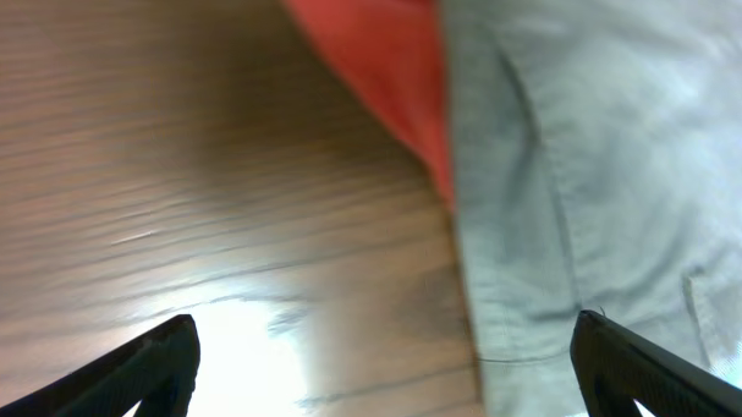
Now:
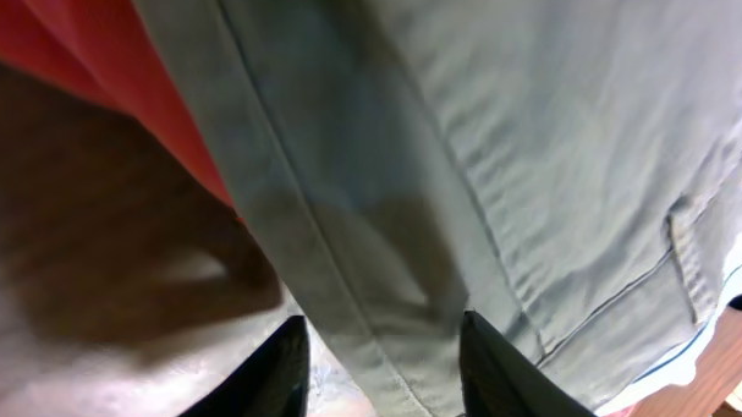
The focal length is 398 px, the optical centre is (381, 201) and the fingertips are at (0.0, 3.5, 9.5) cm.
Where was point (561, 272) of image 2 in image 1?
[604, 283]
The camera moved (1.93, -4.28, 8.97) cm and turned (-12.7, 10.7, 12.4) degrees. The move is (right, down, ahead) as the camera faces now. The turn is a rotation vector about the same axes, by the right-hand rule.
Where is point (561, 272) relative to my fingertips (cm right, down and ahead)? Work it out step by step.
In image 1: (604, 283)
Lens distortion: small
Without the rotation = (604, 283) rotated by (12.7, -10.7, -12.4) degrees = (516, 154)
Shift in y = 154 - 272 = -118 px
Pixels from centre = 154 - 201 = -47 px
Depth = (focal length · move down - pixels from centre · move ahead) / shift = (398 · (-4.28) - (-47) · 8.97) / (-118) = (-1703.44 - (-421.59)) / (-118) = -1281.85 / (-118) = 10.9 cm
Right of the camera = (x - centre x) · depth / focal length = (561 - 381) · 10.9 / 398 = 4.9 cm
Down from the camera = (y - centre y) · depth / focal length = (272 - 201) · 10.9 / 398 = 1.9 cm
From the fingertips = (right, down, depth) - fingertips = (4.9, 1.9, 10.9) - (0.0, 3.5, 9.5) = (4.9, -1.6, 1.4) cm
If I closed now, would that point be between the fingertips? no
